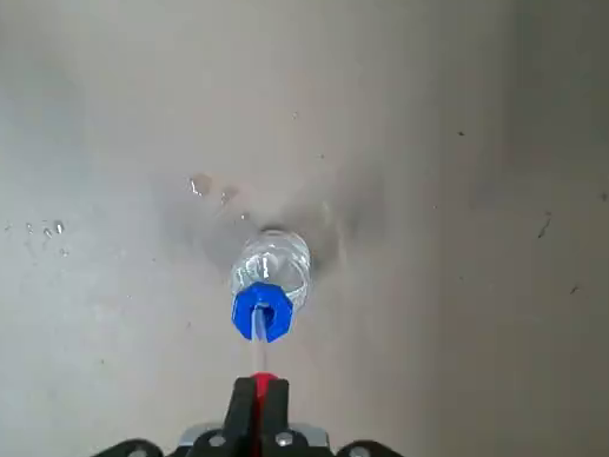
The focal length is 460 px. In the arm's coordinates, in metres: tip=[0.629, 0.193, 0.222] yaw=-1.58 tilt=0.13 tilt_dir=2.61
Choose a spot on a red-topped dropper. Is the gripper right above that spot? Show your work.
Red-topped dropper: at (260, 392)
Spot straight below the gripper: (289, 284)
Error right in the picture ≈ 0.002 m
Error up in the picture ≈ 0.012 m, after correcting for the viewing angle (in raw pixels, the point is below the landing spot)
Picture right, in the arm's axes = (cos(yaw), sin(yaw)) = (cos(-1.58), sin(-1.58)) = (-0.009, -1.000)
Picture up, in the arm's axes = (-sin(yaw), cos(yaw)) = (1.000, -0.009)
Move = error right * picture right + error up * picture up = 0.002 * (-0.009, -1.000) + 0.012 * (1.000, -0.009) = (0.012, -0.002) m
Target = tip + move = (0.629, 0.193) + (0.012, -0.002) = (0.641, 0.191) m
Length of the move = sqrt(0.012^2 + (-0.002)^2) = 0.012 m
Lined up (within 0.02 m)? 0.012 < 0.02, so yes
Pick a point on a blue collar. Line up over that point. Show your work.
Blue collar: at (260, 309)
Spot straight below the gripper: (289, 284)
Error right in the picture ≈ -0.015 m
Error up in the picture ≈ -0.009 m
Picture right, in the arm's axes = (cos(yaw), sin(yaw)) = (cos(-1.58), sin(-1.58)) = (-0.009, -1.000)
Picture up, in the arm's axes = (-sin(yaw), cos(yaw)) = (1.000, -0.009)
Move = error right * picture right + error up * picture up = -0.015 * (-0.009, -1.000) + (-0.009) * (1.000, -0.009) = (-0.009, 0.015) m
Target = tip + move = (0.629, 0.193) + (-0.009, 0.015) = (0.620, 0.208) m
Length of the move = sqrt((-0.009)^2 + 0.015^2) = 0.017 m
Lined up to begin with (within 0.02 m)? 0.017 < 0.02, so yes
